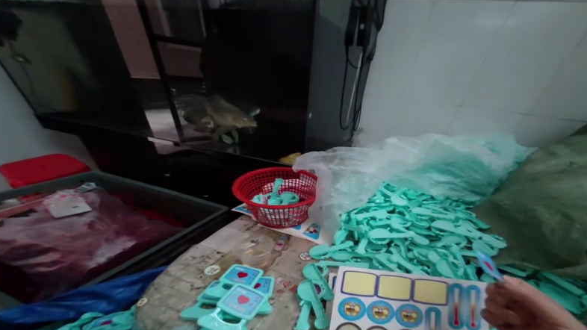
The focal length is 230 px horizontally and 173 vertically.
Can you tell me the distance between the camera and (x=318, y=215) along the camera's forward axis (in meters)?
0.50

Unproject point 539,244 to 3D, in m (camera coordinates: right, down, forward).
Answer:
(0.439, 0.179, 0.329)

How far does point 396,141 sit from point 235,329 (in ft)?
1.75

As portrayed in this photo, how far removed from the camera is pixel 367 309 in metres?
0.26

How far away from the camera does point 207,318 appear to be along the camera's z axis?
27.1 centimetres

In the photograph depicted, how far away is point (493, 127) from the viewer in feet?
3.08

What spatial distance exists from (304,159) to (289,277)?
306 millimetres

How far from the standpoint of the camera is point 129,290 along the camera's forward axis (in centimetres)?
43.3

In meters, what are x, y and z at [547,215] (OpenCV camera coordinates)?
(0.471, 0.117, 0.356)

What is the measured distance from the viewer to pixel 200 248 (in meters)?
0.46

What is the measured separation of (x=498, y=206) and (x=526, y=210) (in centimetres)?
7.0

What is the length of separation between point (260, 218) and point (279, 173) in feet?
0.47

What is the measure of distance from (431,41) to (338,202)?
1145 millimetres

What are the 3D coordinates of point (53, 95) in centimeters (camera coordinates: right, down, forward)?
(-105.0, -37.8, 133.9)

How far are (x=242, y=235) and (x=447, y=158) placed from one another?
1.809 ft

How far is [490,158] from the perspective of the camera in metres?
0.55

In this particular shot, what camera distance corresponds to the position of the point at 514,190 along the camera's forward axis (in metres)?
0.49

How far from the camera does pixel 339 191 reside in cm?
44.5
